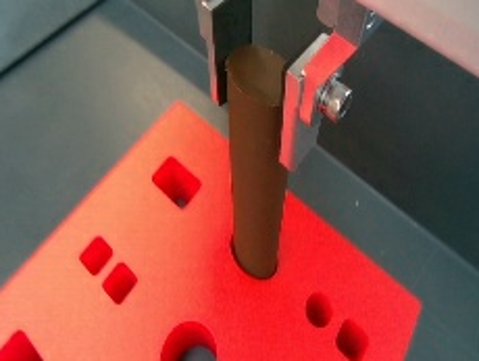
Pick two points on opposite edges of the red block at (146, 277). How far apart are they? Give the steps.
Actual size ≈ 25.8 cm
Edge pixels: (15, 277), (388, 277)
Size in the image = 388 - 15 = 373 px
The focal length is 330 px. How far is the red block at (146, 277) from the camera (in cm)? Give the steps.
Distance from the camera = focal length × actual size / size in the image = 330 × 25.8 / 373 = 22.8 cm
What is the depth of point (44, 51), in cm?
38.4
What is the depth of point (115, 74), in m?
0.373
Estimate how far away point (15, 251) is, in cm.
27.8
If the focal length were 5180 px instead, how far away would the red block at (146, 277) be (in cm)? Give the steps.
Distance from the camera = focal length × actual size / size in the image = 5180 × 25.8 / 373 = 358.3 cm
